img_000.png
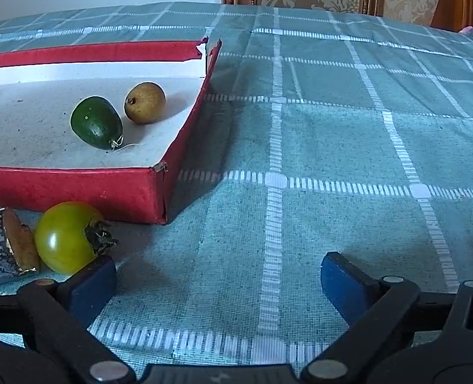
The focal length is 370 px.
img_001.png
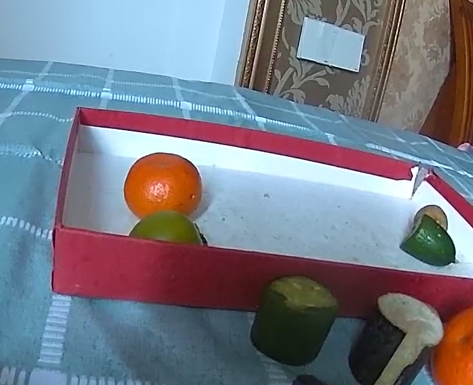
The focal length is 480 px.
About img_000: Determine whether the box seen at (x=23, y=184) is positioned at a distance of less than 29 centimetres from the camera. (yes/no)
yes
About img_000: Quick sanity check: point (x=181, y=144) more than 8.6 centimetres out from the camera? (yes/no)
yes
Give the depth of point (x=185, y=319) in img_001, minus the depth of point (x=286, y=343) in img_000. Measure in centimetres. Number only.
6.9
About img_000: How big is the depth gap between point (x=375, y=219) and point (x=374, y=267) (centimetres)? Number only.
2.6
